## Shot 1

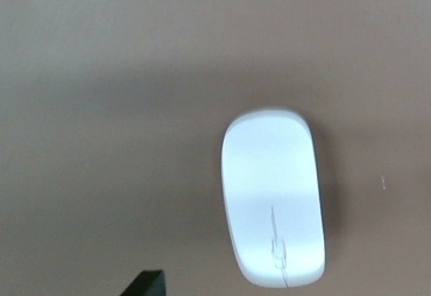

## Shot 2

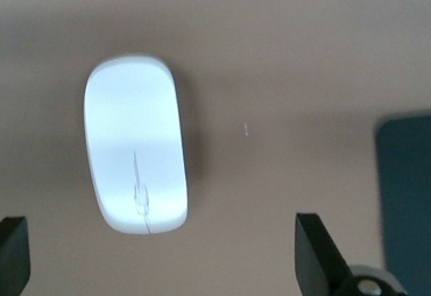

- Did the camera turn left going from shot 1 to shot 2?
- No.
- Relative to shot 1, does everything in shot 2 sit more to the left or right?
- Left.
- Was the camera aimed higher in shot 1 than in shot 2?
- Yes.
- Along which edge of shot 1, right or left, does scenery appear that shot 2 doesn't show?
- Left.
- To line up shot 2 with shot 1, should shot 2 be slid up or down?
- Down.
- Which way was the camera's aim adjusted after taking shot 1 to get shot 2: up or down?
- Down.
